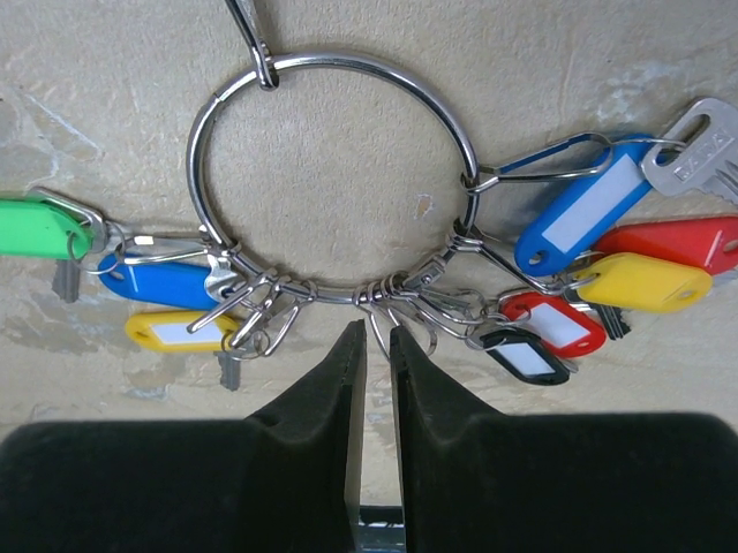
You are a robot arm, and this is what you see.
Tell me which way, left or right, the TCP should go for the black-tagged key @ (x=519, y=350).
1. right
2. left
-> 1
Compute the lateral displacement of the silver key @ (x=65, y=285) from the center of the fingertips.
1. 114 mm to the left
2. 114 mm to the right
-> 1
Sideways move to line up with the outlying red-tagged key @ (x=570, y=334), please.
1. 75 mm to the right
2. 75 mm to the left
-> 1
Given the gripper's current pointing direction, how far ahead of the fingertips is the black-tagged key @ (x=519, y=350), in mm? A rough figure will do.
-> 7 mm.
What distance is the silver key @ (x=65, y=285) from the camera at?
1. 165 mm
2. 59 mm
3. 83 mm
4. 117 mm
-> 1
